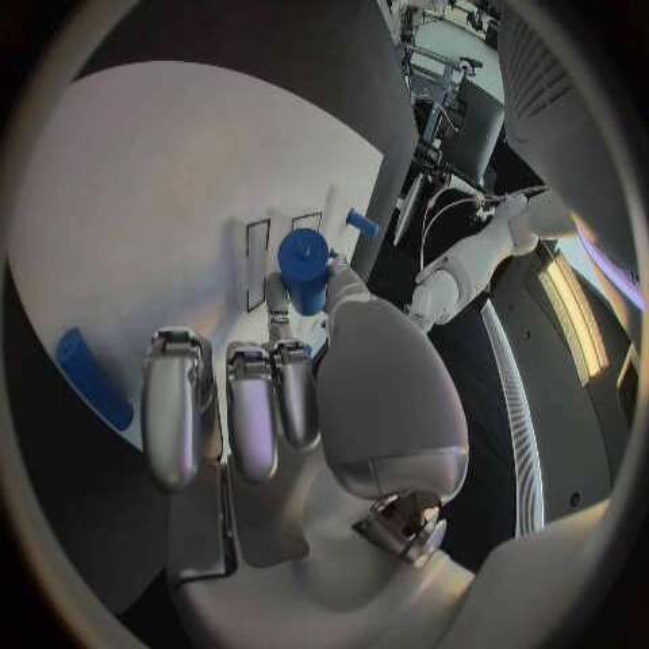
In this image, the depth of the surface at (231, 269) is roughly 11 centimetres.
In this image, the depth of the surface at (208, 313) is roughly 11 centimetres.
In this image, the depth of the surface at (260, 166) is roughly 9 centimetres.
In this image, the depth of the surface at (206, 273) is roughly 10 centimetres.
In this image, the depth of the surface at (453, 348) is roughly 150 centimetres.
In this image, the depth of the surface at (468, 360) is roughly 146 centimetres.
